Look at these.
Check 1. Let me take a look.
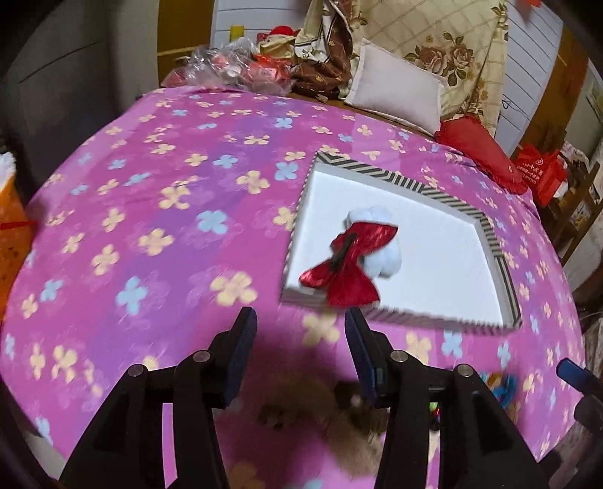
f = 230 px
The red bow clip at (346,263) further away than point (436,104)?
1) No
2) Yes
1
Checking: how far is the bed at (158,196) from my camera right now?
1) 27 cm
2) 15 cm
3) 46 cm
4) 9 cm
1
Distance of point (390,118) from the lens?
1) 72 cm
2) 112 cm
1
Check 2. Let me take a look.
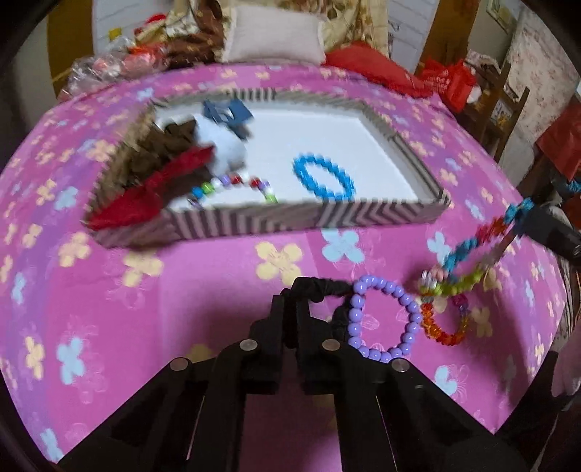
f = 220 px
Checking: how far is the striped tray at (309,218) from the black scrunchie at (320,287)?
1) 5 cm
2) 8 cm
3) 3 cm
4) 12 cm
1
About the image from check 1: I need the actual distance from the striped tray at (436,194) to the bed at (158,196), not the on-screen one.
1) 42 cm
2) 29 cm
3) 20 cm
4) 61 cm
1
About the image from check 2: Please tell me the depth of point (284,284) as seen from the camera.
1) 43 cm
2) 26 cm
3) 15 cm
3
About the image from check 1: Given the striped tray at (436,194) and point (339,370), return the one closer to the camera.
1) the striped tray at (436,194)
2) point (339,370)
2
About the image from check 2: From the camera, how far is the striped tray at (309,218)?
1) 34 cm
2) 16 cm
2
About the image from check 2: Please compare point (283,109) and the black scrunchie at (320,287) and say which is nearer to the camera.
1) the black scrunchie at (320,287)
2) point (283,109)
1
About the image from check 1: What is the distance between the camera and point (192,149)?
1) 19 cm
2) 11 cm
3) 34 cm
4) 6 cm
3
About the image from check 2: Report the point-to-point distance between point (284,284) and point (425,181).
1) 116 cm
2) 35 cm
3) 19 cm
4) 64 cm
3
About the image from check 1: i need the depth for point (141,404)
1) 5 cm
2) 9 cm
1
